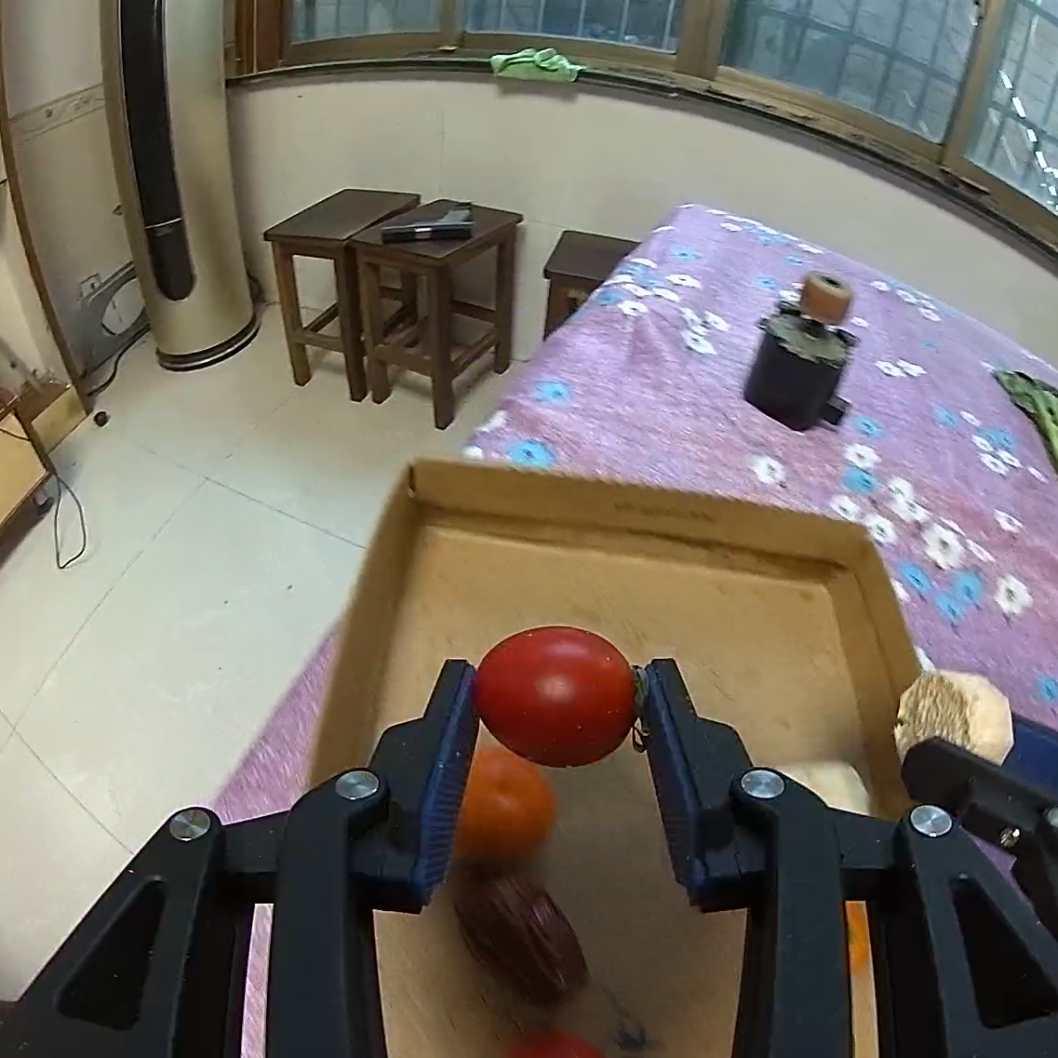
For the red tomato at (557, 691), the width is thirty-two millimetres.
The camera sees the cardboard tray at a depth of two hundred thirty-seven millimetres.
